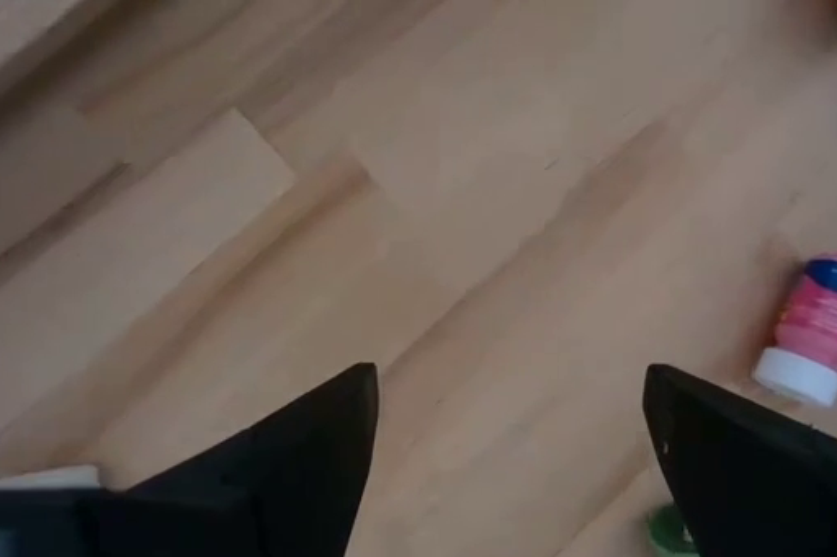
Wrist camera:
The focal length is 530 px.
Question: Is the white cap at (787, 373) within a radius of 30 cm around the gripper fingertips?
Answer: yes

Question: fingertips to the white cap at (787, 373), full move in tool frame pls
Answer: right 15.4 cm / down 7.4 cm / forward 14.7 cm

